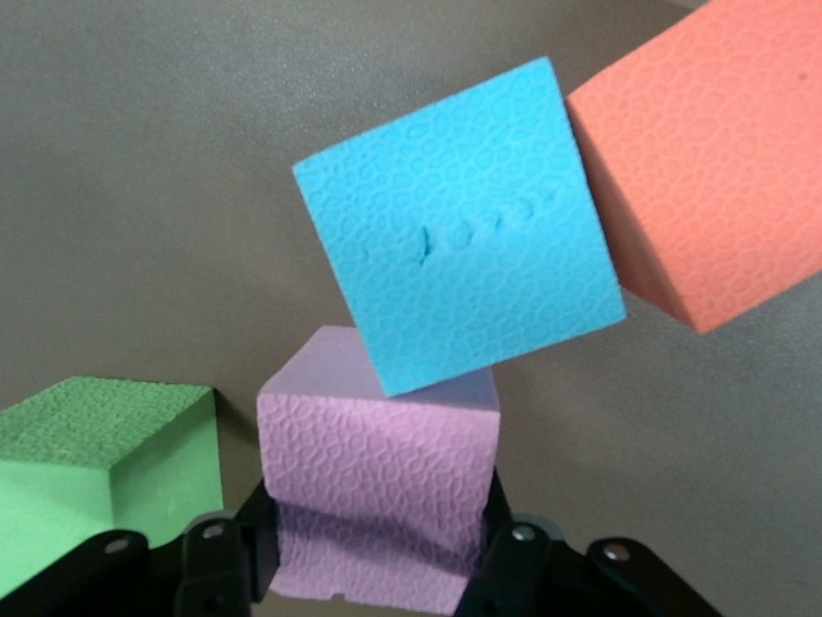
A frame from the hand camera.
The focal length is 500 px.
If this photo were printed on thin paper and viewed through the back against a light, would the orange block at pixel (698, 129) appear to the right or left of the light blue block at pixel (455, 215)?
Options: left | right
left
A hand reaching in from which edge of the photo is less likely to knock the green cube at pixel (100, 455), left or right?
Options: right | left
right
If the camera were centred on the orange block at pixel (698, 129) and should pan to centre the green cube at pixel (100, 455), which pan direction would be an error, right or left?
Options: left | right
right
